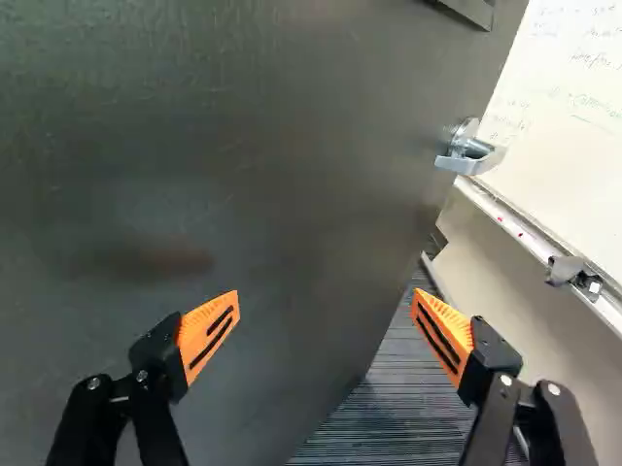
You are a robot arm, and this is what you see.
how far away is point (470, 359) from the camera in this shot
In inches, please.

4.4

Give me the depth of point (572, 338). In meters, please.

0.755

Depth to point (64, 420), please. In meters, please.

0.082

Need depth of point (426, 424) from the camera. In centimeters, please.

90.5

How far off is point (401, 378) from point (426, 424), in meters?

0.184

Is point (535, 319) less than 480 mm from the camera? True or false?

false

